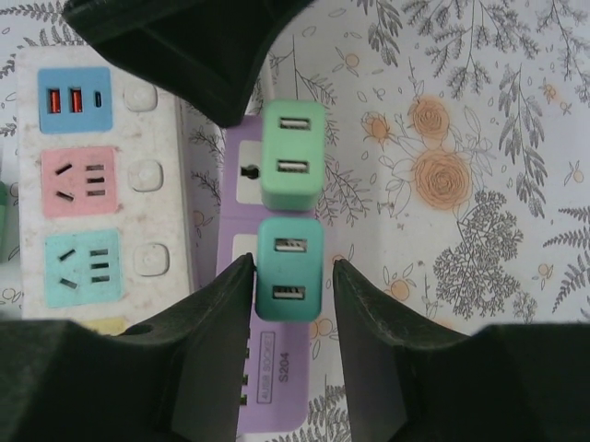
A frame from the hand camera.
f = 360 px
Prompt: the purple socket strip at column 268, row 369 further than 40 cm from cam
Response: No

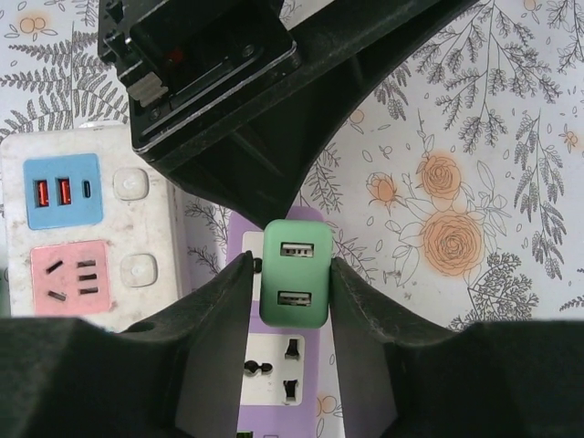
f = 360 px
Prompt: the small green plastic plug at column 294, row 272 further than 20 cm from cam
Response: No

